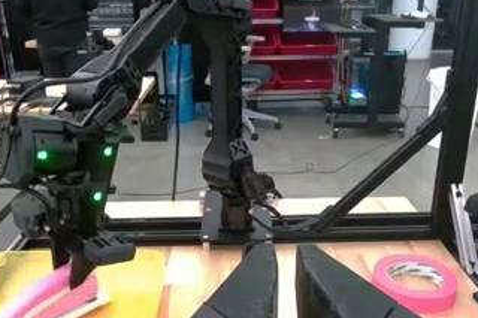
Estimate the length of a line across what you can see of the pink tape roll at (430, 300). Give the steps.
Real size ≈ 11.6 cm
Edges: (372, 275), (456, 291)
Apparent size = √((456 - 372)² + (291 - 275)²) = 86 px
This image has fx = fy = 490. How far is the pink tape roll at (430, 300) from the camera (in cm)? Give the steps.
Depth = focal length · real size / apparent size = 490 · 11.6 / 86 = 66.1 cm
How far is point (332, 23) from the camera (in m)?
3.765
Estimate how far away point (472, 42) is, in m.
0.719
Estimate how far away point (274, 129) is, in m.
4.160
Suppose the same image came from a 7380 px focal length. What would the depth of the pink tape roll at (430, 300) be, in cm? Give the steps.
Depth = focal length · real size / apparent size = 7380 · 11.6 / 86 = 995.4 cm
